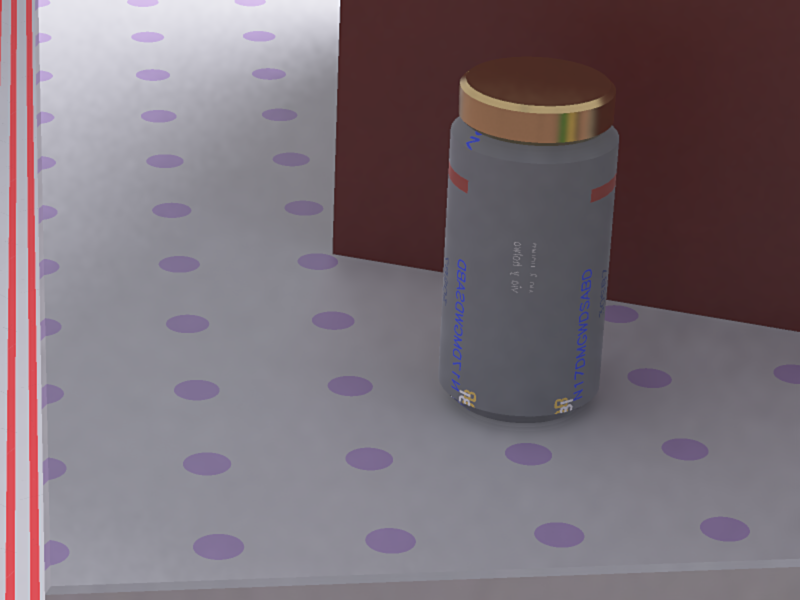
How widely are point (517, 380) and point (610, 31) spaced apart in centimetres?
15.8

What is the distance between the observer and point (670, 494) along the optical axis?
0.898m

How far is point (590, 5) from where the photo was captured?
999 millimetres

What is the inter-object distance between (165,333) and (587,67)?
0.203 meters

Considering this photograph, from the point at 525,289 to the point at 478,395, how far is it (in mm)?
48

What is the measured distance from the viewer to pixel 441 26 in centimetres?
102.2

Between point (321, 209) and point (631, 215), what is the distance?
6.29 inches

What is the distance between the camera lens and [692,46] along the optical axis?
0.993m

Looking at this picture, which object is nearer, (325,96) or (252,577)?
(252,577)

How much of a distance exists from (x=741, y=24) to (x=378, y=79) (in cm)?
15.3

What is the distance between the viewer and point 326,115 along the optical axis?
1.231 m

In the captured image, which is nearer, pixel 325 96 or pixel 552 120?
pixel 552 120

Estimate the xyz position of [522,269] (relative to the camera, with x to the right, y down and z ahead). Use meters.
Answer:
(0.044, -0.011, 0.911)

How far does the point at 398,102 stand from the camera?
104.1 cm

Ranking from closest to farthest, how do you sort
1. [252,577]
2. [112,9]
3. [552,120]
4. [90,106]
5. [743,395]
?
1. [252,577]
2. [552,120]
3. [743,395]
4. [90,106]
5. [112,9]

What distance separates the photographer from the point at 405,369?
981mm

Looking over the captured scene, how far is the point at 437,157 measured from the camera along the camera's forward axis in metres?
1.046

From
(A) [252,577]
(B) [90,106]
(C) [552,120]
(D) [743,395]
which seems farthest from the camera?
(B) [90,106]

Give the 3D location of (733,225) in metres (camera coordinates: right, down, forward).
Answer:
(0.134, -0.030, 1.017)

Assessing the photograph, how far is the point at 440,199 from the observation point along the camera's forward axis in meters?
1.053

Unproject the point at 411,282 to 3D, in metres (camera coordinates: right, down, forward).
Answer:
(0.005, -0.007, 1.056)

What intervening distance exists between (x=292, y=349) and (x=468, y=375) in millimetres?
88
